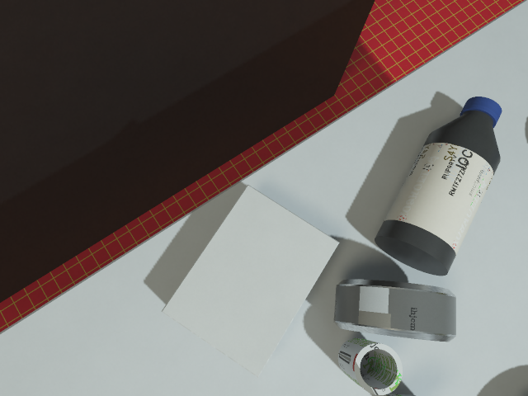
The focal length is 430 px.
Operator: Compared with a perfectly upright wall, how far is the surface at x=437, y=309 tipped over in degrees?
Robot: Around 68 deg.
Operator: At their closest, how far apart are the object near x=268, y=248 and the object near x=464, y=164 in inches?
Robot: Around 1.3 inches.
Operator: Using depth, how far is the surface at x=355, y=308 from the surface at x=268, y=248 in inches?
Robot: Around 3.0 inches.
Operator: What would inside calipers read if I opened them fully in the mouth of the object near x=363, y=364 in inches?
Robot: Around 1.0 inches.
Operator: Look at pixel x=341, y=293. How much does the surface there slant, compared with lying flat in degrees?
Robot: Around 77 deg.
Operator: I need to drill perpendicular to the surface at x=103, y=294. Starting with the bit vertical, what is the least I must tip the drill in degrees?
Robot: Around 0 deg.
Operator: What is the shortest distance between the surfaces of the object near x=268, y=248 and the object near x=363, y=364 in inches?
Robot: Around 1.9 inches.
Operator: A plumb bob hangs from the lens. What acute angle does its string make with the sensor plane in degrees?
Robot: Around 76 deg.
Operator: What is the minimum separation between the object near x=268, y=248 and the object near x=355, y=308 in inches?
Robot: Around 0.6 inches.
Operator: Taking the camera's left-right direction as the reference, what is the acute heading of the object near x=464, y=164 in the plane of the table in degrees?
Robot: Around 60 deg.
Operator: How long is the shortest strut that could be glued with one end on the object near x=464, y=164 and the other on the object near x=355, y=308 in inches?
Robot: Around 0.6 inches.
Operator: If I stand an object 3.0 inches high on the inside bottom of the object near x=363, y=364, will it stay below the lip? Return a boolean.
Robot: False
